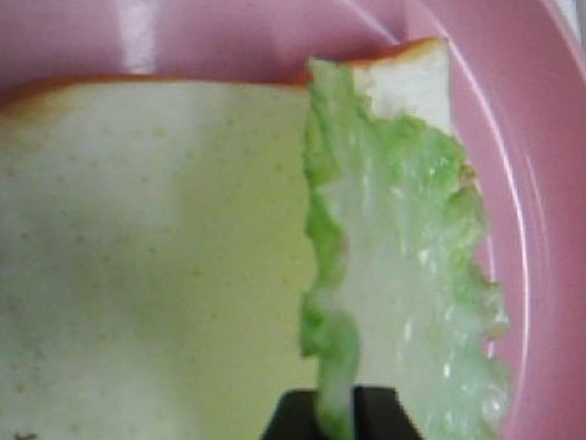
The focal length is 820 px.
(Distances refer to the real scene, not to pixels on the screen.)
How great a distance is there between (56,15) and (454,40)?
9.1 cm

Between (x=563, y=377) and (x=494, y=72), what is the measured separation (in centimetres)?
8.3

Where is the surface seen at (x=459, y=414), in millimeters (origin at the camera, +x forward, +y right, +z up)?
(173, 35, -41)

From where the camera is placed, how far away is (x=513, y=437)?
21.7 cm

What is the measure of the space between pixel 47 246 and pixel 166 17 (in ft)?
0.183

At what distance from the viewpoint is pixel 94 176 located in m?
0.136

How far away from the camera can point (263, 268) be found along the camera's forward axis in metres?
0.152

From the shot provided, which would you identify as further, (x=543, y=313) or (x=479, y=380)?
(x=543, y=313)

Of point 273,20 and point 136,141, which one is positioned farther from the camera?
point 273,20

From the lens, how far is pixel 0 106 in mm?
134

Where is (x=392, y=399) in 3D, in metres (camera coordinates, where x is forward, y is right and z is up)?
(0.113, 0.014, -0.025)

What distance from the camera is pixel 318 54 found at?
7.20 inches

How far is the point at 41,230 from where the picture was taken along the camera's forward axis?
0.131 metres

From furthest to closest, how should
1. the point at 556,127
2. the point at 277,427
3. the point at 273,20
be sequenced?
the point at 556,127 → the point at 273,20 → the point at 277,427

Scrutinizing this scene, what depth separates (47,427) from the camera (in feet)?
0.435

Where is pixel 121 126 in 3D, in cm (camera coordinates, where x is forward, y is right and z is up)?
(13.9, -2.8, 1.6)

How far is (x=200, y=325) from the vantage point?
0.477ft

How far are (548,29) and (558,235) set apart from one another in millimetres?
55

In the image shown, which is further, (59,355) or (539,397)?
(539,397)

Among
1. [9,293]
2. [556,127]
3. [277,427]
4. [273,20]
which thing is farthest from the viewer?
[556,127]

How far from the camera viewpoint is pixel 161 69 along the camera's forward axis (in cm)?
16.3

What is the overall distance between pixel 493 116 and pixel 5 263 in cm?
12.3
